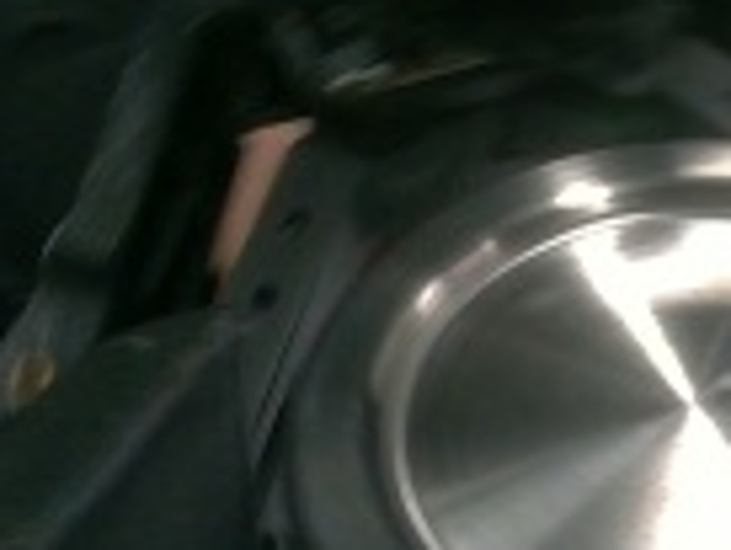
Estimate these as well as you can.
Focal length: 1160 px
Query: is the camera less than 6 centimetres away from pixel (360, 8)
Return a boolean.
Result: false
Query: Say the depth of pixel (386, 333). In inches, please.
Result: around 3.9 inches
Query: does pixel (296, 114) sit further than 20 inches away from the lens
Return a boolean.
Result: false
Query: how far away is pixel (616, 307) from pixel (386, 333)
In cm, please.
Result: around 2.0 centimetres
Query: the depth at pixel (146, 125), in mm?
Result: around 145 millimetres
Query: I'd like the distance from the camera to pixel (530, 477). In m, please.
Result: around 0.089 metres
